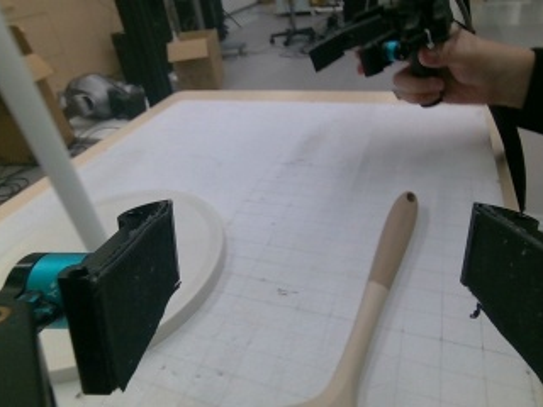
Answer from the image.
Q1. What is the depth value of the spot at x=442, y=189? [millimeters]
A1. About 358 millimeters.

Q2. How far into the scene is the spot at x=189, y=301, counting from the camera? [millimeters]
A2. About 269 millimeters.

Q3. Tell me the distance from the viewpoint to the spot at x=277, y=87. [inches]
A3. About 103.5 inches.

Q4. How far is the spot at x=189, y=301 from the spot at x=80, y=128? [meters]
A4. About 2.412 meters.

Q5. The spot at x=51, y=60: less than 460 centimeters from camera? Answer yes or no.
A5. Yes.

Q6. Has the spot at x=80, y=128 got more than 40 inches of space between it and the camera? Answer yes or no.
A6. Yes.

